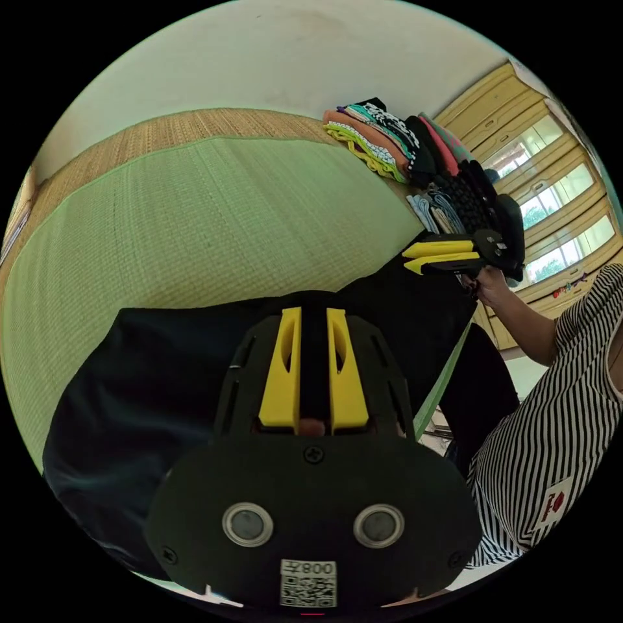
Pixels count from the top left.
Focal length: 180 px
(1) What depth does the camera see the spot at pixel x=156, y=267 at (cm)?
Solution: Around 15.9 centimetres.
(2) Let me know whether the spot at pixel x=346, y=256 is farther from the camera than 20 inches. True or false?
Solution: false
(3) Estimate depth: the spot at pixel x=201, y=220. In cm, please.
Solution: 19.7 centimetres, roughly.
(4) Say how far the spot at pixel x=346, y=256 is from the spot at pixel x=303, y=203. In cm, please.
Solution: 12.4 centimetres or so.
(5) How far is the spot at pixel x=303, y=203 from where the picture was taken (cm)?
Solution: I'd estimate 28.6 centimetres.
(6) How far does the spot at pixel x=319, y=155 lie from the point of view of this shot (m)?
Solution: It's 0.376 metres away.
